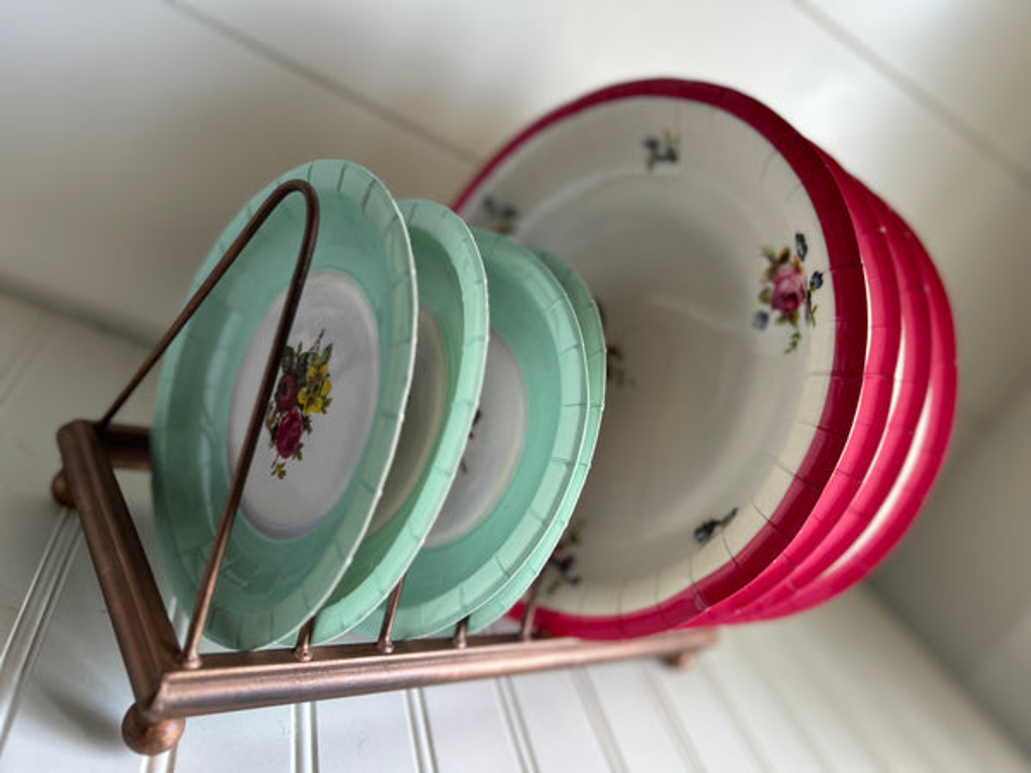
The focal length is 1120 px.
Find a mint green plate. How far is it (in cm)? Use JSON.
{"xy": [303, 406], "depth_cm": 42.1}
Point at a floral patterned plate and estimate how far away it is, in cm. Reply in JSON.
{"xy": [693, 337], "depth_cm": 51.5}
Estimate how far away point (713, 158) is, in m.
0.487
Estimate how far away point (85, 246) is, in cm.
61.0
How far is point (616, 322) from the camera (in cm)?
54.3
